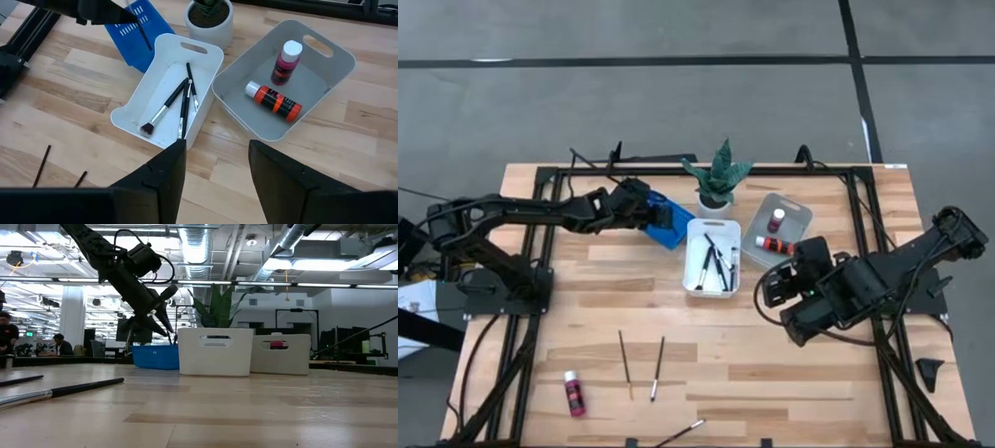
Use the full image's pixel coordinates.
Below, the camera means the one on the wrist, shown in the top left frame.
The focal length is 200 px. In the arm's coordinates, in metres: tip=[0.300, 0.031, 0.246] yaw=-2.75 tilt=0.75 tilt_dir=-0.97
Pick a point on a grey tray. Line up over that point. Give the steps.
Grey tray: pixel (336, 46)
Spot straight below the gripper: (234, 178)
Offset right in the picture ~ 0.174 m
Offset up in the picture ~ 0.190 m
Picture right, in the arm's axes = (cos(yaw), sin(yaw)) = (cos(-2.75), sin(-2.75)) = (-0.924, -0.382)
Picture up, in the arm's axes = (-sin(yaw), cos(yaw)) = (0.382, -0.924)
Move = offset right * picture right + offset up * picture up = 0.174 * (-0.924, -0.382) + 0.190 * (0.382, -0.924) = (-0.088, -0.242) m
New position = tip + move = (0.300, 0.031) + (-0.088, -0.242) = (0.212, -0.211) m
Distance to move = sqrt((-0.088)**2 + (-0.242)**2) = 0.258 m
Already lined up (within 0.02 m)? 0.258 >= 0.02, so no
